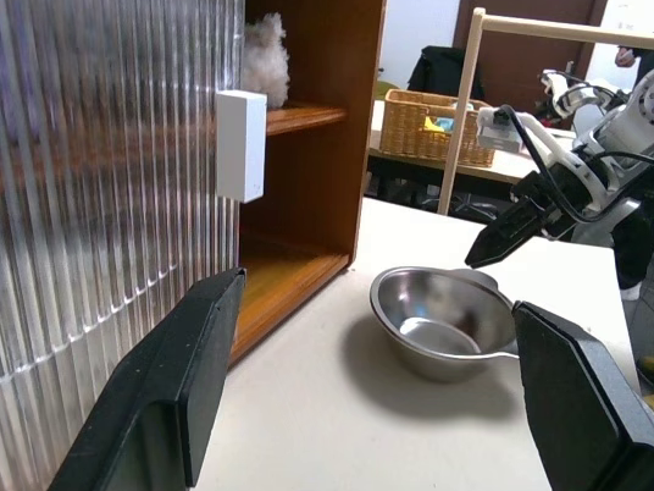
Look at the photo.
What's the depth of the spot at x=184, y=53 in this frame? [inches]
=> 8.3 inches, roughly.
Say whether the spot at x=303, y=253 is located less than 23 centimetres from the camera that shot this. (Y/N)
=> N
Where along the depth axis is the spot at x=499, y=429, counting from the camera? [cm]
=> Roughly 31.4 centimetres from the viewpoint.
